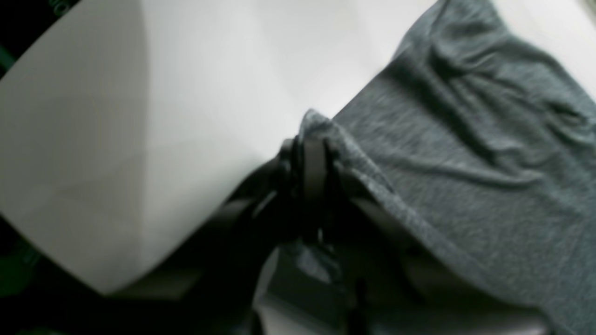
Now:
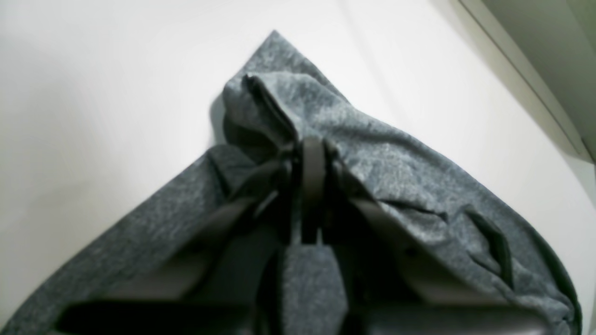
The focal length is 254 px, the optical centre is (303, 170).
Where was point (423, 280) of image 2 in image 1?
on the gripper
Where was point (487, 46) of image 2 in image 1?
out of view
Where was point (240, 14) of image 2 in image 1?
out of view
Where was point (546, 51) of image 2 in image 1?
out of view
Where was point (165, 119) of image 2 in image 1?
[396, 37]
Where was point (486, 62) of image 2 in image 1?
out of view
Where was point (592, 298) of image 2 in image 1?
out of view
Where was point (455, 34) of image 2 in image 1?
out of view
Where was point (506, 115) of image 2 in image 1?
out of view
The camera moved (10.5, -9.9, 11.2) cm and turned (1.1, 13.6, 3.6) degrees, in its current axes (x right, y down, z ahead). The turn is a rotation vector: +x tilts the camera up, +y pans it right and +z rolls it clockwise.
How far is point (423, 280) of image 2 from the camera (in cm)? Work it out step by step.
Same point in image 1: it moves with the camera, so can't triangulate
Depth by eye ≈ 5.5 cm
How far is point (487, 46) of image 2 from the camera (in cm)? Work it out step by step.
Same point in image 1: out of view, so can't triangulate
Depth by eye ≈ 37.8 cm
